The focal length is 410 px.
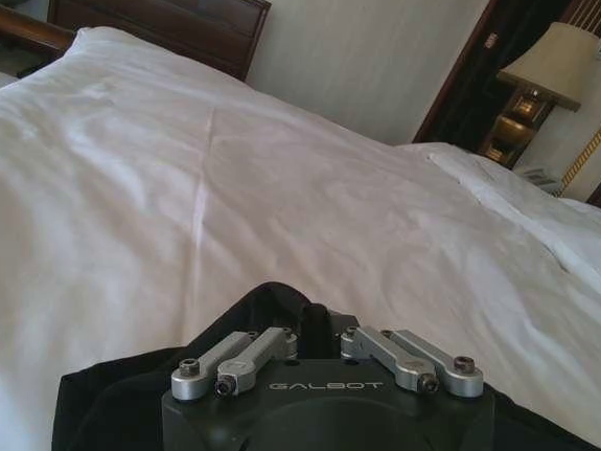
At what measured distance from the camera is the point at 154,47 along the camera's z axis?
3.573 feet

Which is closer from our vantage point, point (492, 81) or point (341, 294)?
point (341, 294)

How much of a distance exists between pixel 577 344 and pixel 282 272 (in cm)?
42.7

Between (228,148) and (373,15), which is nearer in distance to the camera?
(228,148)

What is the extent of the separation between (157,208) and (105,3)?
2.45 metres

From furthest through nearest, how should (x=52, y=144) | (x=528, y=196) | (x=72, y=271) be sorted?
(x=528, y=196) > (x=52, y=144) > (x=72, y=271)

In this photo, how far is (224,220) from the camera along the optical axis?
0.44m

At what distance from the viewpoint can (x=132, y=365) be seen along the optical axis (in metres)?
0.22

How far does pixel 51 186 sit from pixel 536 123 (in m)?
2.54

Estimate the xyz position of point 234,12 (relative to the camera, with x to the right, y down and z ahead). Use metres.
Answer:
(-0.393, -1.272, 2.446)

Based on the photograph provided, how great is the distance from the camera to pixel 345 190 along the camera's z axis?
71.5 cm

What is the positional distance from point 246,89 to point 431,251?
28.92 inches

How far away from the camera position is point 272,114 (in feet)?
3.22

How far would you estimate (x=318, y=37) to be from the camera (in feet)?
10.03

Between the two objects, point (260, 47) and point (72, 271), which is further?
point (260, 47)

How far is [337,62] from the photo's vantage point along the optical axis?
3167 millimetres

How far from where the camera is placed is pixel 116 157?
0.49 m

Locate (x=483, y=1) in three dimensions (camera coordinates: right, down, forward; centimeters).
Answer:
(138.5, -169.6, 314.3)

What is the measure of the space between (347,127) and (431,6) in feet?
3.48

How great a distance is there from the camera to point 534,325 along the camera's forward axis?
0.53 m

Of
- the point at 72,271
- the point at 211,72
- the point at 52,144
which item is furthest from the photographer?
the point at 211,72

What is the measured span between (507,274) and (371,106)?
9.654 feet

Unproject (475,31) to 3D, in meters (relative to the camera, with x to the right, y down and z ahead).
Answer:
(1.320, -1.465, 3.139)
